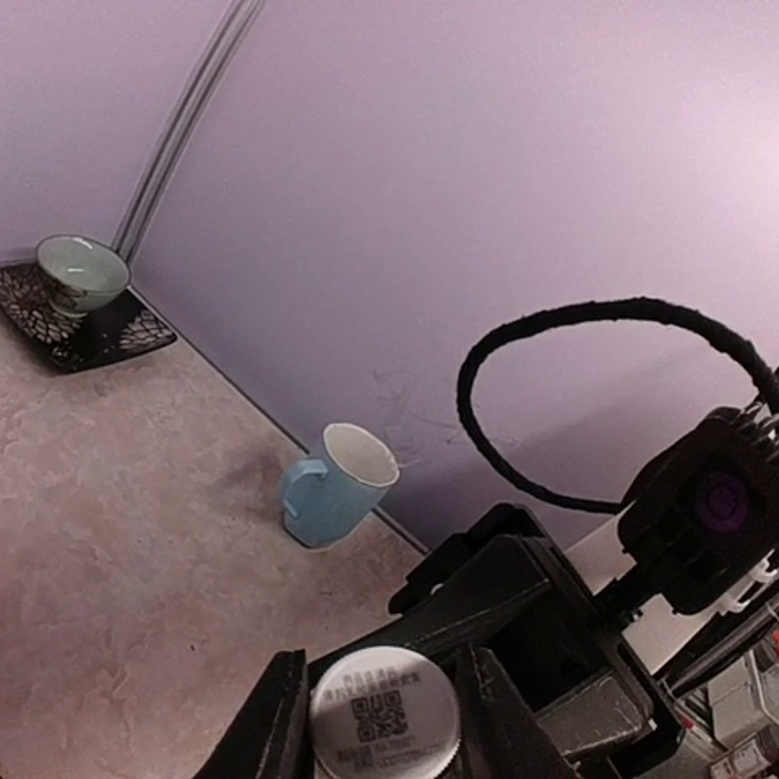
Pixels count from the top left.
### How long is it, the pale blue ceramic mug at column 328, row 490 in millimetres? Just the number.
127

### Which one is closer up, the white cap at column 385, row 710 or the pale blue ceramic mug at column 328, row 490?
white cap

